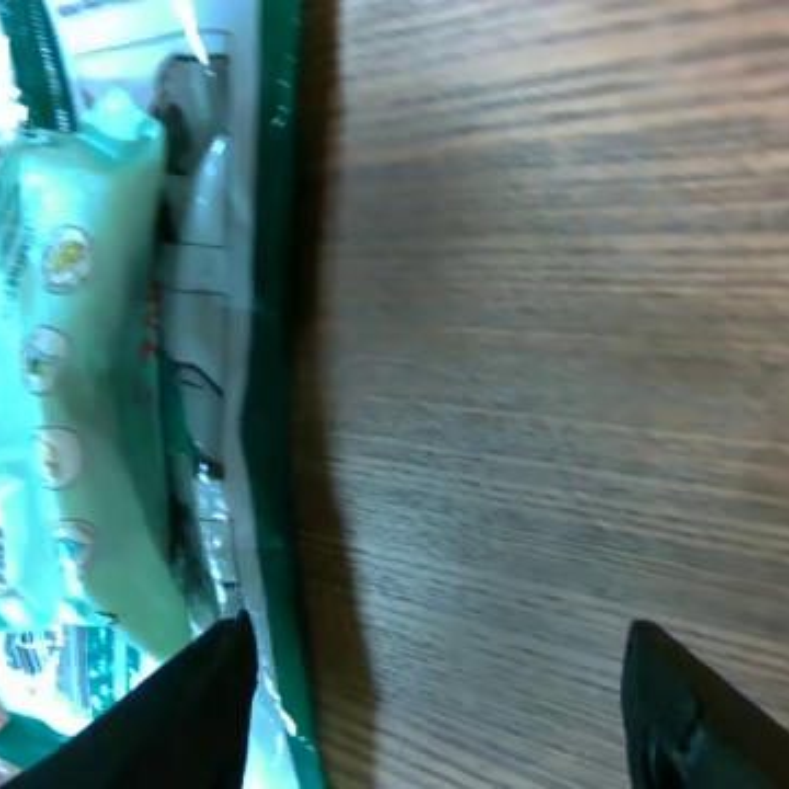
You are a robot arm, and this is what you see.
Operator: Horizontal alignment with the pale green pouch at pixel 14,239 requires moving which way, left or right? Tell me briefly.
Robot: Left, judging by the image.
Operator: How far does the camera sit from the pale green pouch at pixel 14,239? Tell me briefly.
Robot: Approximately 13.2 centimetres.
